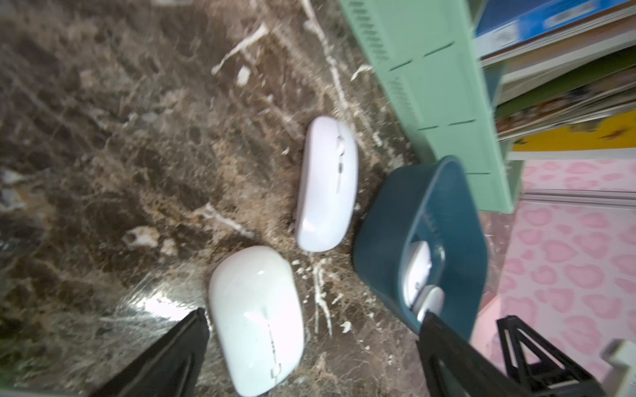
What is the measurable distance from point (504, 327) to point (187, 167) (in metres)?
0.419

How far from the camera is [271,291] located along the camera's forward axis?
0.499ft

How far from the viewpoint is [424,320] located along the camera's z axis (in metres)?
0.094

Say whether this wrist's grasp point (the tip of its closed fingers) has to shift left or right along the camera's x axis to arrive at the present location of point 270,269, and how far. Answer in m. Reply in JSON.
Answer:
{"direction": "left", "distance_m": 0.028}

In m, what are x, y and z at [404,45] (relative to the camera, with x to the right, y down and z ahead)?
(0.088, -0.132, 0.206)

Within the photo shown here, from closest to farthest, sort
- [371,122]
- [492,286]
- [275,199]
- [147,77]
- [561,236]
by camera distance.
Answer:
[147,77], [275,199], [371,122], [492,286], [561,236]

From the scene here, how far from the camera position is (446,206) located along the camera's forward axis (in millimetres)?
301

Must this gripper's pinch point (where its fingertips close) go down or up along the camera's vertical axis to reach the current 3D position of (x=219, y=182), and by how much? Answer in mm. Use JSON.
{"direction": "up", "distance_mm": 61}

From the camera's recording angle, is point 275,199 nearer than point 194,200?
No

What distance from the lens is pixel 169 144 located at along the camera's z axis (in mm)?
135

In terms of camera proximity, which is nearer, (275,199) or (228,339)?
(228,339)

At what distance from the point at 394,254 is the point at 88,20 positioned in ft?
0.768

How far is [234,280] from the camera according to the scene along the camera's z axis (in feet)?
0.467

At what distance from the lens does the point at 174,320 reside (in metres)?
0.143

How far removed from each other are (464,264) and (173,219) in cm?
39.5

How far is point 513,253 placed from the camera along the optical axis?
745 millimetres

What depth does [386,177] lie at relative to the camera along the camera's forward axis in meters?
0.270

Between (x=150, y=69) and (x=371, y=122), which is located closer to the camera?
(x=150, y=69)

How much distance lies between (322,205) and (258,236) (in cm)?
5.5

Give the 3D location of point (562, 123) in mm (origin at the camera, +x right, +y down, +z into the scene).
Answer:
(246, -68, 217)

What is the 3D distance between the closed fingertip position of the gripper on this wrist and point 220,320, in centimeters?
6.9

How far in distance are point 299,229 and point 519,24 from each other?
0.723 ft

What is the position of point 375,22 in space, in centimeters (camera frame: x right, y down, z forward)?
(5.9, -15.0, 20.2)

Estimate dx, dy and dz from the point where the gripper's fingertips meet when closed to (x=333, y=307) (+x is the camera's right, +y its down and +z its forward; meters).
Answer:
(0.024, 0.057, 0.136)

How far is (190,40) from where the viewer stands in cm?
13.8

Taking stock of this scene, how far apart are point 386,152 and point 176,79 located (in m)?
0.219

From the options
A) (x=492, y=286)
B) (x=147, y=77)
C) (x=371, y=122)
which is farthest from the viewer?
(x=492, y=286)
